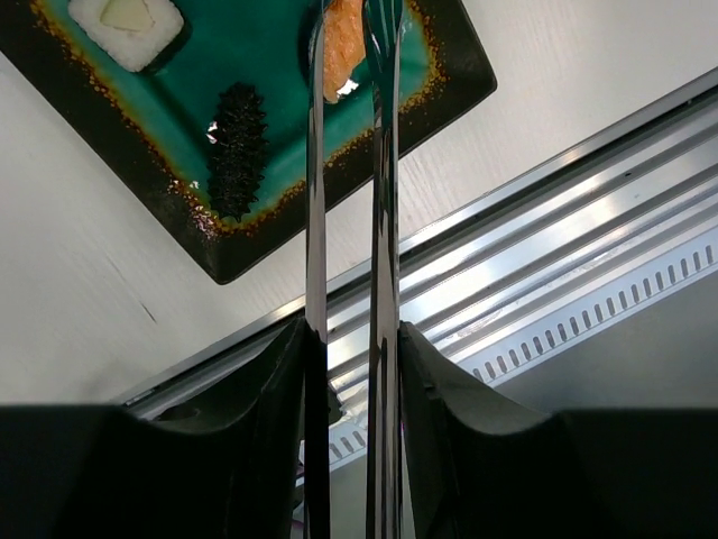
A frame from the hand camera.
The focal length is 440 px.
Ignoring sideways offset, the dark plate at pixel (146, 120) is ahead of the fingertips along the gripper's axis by 0.134m.
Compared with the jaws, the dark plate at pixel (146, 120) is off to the left.
